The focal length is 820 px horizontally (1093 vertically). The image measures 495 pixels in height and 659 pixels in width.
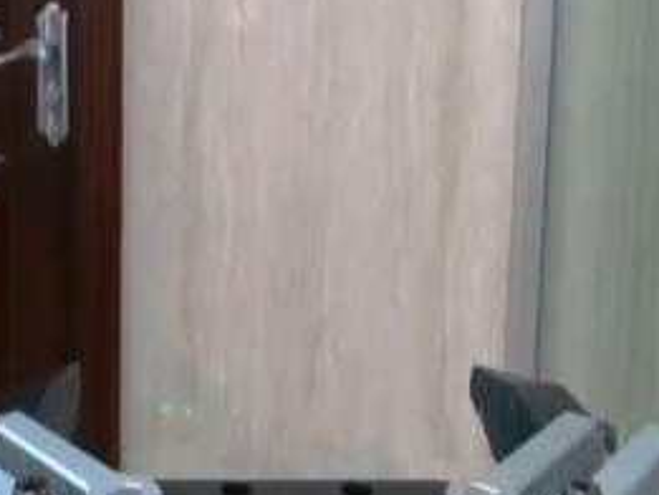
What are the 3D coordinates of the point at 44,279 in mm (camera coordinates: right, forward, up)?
(-399, 1116, -33)

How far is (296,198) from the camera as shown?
39.91 inches

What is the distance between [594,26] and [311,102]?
324 millimetres

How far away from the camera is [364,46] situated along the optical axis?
99.0 cm

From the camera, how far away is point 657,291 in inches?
31.03

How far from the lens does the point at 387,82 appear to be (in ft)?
3.275

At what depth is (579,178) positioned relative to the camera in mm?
956

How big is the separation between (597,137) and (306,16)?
34.2cm

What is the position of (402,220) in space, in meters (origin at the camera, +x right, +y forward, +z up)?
(0.085, 1.024, 0.027)

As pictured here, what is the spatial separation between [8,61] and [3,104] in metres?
0.046

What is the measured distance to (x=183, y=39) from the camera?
0.978m

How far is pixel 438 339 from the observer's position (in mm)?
1049

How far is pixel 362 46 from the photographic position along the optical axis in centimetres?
99.0

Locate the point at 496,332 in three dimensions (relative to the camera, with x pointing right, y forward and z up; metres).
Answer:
(0.199, 1.053, -0.074)

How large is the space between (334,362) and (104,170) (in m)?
0.336

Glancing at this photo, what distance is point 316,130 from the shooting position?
1.002 metres

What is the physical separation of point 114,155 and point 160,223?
0.280ft

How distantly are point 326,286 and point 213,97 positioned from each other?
0.224 meters
